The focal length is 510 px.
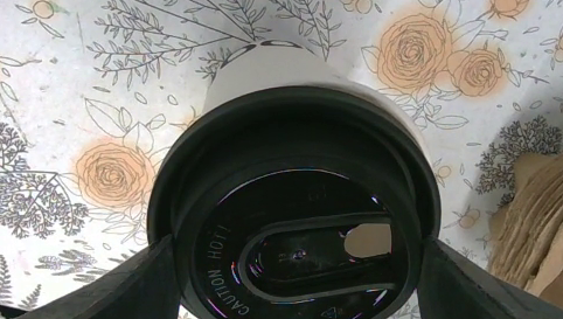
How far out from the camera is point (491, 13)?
10.35 inches

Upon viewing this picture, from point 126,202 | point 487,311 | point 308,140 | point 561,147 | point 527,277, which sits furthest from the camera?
point 561,147

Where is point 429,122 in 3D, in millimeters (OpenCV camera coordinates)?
(84, -21, 287)

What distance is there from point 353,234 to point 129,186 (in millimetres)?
173

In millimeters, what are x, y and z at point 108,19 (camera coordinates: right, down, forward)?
(-80, -65, 241)

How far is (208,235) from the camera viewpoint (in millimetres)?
136

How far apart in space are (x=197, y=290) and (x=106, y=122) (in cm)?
14.9

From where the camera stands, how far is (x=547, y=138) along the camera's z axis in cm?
30.2

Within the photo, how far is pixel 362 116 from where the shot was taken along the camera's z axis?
137mm

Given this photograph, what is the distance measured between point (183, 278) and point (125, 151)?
147mm

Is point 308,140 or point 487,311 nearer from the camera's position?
point 487,311

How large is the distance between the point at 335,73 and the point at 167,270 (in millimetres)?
162

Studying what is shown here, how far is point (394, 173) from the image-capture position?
13.6 cm

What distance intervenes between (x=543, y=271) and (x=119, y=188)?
22.6 centimetres

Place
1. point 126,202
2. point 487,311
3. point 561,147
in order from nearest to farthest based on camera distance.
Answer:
point 487,311 < point 126,202 < point 561,147

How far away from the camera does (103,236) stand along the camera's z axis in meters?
0.29

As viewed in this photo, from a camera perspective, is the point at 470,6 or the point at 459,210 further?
the point at 459,210

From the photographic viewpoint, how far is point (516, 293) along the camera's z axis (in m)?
0.10

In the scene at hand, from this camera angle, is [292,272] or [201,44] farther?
[201,44]

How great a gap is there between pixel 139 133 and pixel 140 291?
172 mm

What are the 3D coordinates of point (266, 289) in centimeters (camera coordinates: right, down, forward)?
(-0.4, 3.7, 14.4)

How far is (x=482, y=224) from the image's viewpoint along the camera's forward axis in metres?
0.33

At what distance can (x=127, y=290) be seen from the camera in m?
0.10
